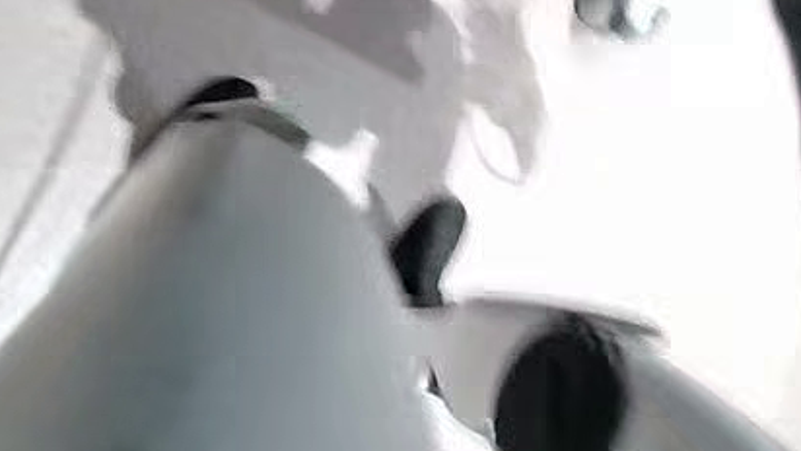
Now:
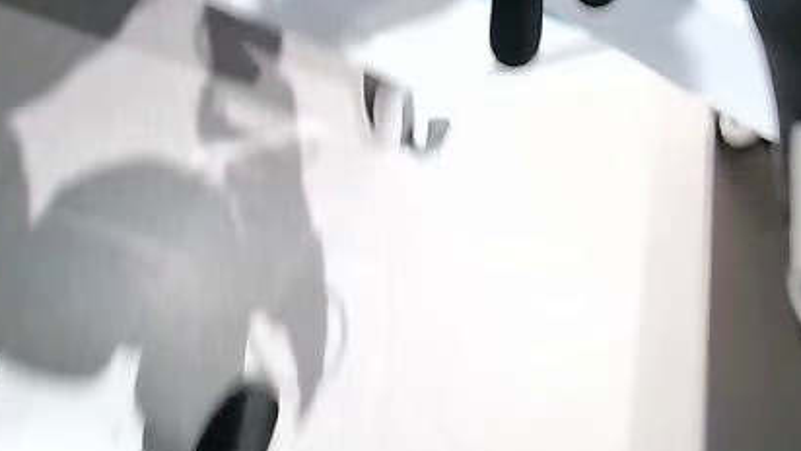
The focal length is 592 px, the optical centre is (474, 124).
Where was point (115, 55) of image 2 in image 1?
out of view
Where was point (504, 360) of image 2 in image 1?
[672, 272]
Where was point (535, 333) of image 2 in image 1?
[708, 258]
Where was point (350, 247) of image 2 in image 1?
[550, 118]
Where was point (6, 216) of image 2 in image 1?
[293, 5]
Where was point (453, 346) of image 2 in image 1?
[626, 241]
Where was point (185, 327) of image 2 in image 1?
[407, 141]
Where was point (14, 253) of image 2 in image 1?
[294, 37]
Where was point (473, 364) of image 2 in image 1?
[642, 265]
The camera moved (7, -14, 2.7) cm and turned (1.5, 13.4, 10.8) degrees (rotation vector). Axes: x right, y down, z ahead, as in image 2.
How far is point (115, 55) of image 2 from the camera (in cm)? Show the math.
Same point in image 1: out of view, so can't triangulate
Depth ≈ 61.1 cm
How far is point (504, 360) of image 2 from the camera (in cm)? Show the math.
Same point in image 1: (672, 272)
Lens distortion: small
Corrected for the turn = (672, 272) rotated by (-1.5, -13.4, -10.8) degrees = (552, 255)
Shift in y = 255 - 360 = -105 px
Pixels from centre = 255 - 124 = 131 px
Depth = (focal length * move down - pixels from centre * move ahead) / shift = (592 * (-14) - 131 * 2.7) / (-105) = (-8288 - 353.7) / (-105) = -8641.7 / (-105) = 82.3 cm
